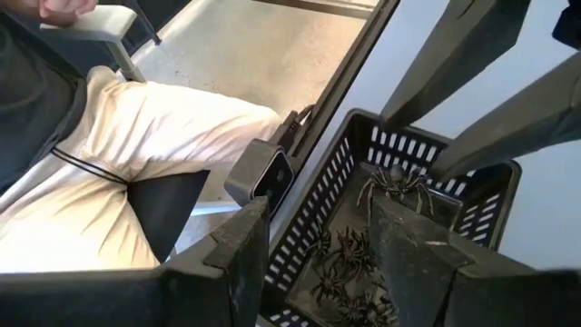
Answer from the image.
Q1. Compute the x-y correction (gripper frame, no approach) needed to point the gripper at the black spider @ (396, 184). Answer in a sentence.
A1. To center the black spider @ (396, 184) on the tool axis, the gripper moves 7.3 centimetres to the right and 4.4 centimetres down.

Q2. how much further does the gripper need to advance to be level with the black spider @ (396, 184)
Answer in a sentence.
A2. The forward distance from the fingertips along the gripper's axis to the black spider @ (396, 184) is 11.5 centimetres.

